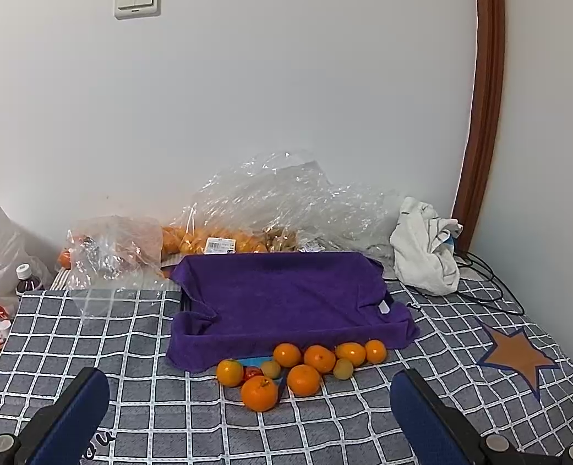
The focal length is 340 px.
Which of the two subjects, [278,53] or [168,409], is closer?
[168,409]

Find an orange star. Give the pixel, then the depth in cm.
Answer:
[517, 353], 45.7 cm

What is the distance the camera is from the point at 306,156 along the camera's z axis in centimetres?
72.0

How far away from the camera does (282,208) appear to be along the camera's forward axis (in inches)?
27.92

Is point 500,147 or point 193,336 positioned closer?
point 193,336

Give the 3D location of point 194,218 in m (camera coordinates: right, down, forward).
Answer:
(-0.182, -0.030, 0.653)

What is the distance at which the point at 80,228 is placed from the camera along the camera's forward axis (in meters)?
0.544

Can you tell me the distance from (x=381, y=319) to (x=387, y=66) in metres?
0.538

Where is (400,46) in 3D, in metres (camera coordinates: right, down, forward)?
(0.266, -0.426, 0.656)

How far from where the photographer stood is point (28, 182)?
58.0 cm

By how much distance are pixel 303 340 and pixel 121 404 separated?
246 millimetres

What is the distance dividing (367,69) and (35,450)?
2.552 feet

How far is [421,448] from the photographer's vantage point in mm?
82

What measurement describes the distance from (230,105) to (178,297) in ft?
1.266

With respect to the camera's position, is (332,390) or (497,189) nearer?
(332,390)

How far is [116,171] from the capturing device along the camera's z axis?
2.073ft

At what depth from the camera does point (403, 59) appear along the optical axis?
67.0 centimetres

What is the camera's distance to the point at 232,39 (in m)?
0.582
